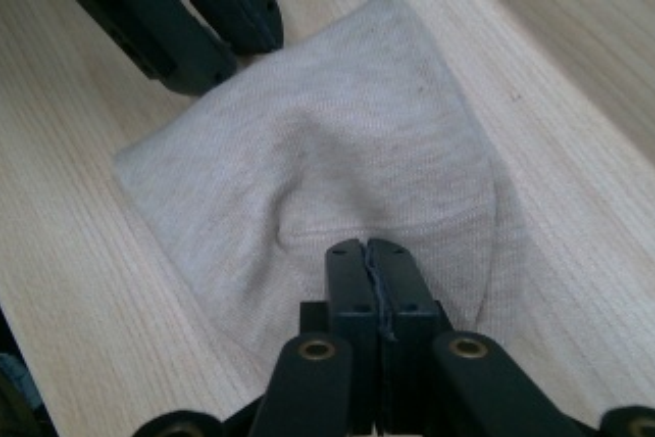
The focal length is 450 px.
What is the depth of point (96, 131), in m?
0.139
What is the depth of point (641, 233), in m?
0.117
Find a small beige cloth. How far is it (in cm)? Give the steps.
Pixel: (331, 150)
Opposite edges: (200, 305), (487, 141)
Size in the image = √((487 - 200)² + (305 - 141)²) = 331 px
True size ≈ 7.8 cm
Depth = focal length × true size / size in the image = 450 × 7.8 / 331 = 10.6 cm
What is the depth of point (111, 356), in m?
0.123
